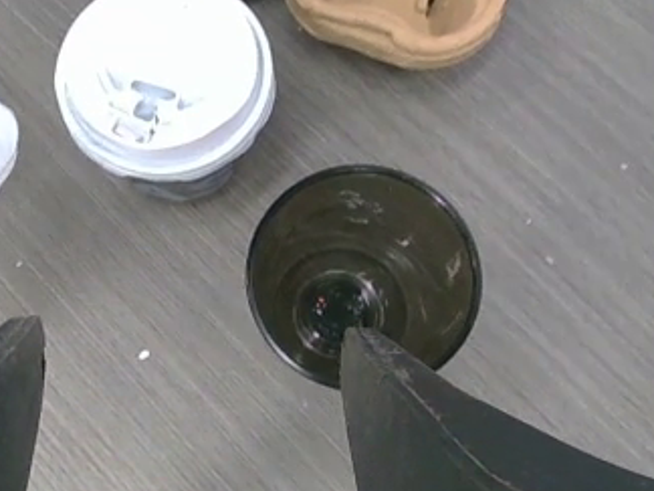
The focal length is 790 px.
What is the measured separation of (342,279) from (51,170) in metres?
0.161

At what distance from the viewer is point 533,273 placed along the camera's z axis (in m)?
0.409

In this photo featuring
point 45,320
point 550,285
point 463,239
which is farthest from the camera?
point 550,285

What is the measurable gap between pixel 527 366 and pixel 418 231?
0.104 meters

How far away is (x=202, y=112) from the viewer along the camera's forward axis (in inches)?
12.13

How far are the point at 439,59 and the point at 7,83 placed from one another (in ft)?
0.741

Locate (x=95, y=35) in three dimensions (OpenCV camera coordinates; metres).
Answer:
(-0.094, -0.086, 0.313)

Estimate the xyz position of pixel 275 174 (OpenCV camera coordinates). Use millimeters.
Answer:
(-27, -36, 409)

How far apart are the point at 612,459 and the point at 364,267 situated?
0.145 meters

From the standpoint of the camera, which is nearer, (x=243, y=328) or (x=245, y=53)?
(x=245, y=53)

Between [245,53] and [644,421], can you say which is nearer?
[245,53]

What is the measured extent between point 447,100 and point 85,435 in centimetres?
25.1

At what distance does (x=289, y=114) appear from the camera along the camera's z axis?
41.9 cm

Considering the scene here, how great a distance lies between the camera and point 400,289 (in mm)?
389

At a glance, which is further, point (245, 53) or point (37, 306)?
point (37, 306)

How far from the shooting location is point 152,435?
1.219 ft

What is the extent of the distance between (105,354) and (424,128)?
20.0 centimetres

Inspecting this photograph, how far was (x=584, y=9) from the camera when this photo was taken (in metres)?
0.448

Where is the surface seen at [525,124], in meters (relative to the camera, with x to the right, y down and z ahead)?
(0.101, -0.063, 0.429)

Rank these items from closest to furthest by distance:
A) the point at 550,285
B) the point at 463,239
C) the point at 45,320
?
the point at 463,239, the point at 45,320, the point at 550,285

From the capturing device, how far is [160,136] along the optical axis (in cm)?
30.3

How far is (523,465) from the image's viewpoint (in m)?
0.085

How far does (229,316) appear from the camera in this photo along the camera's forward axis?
1.277ft
